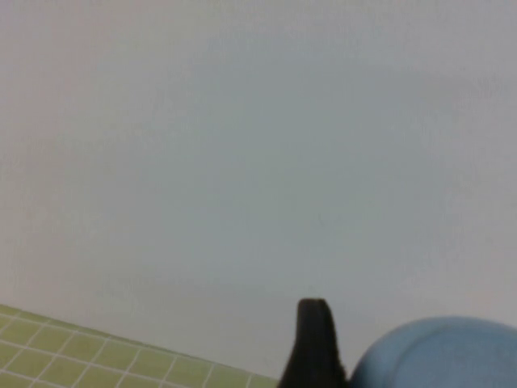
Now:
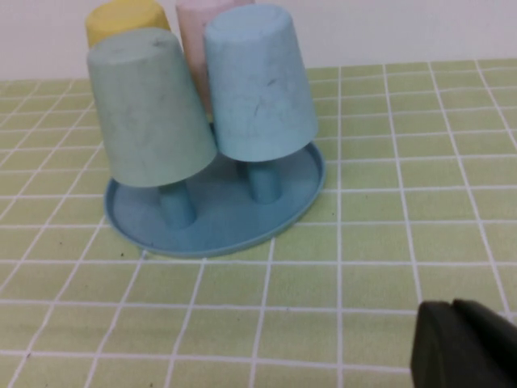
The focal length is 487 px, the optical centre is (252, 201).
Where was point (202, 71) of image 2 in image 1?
out of view
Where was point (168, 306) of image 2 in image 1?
out of view
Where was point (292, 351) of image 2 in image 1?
out of view
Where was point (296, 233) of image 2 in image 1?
out of view
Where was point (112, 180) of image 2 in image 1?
out of view
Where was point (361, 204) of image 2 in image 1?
out of view
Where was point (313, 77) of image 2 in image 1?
out of view
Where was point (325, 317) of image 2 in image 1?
out of view
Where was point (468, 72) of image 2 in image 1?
out of view
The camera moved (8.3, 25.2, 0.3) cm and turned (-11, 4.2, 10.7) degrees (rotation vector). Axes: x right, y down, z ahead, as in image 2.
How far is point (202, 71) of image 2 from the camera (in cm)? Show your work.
Match in image 1: out of view, so can't triangulate
Depth ≈ 35.4 cm
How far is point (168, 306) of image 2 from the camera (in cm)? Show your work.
Match in image 1: out of view, so can't triangulate
Depth ≈ 34.5 cm
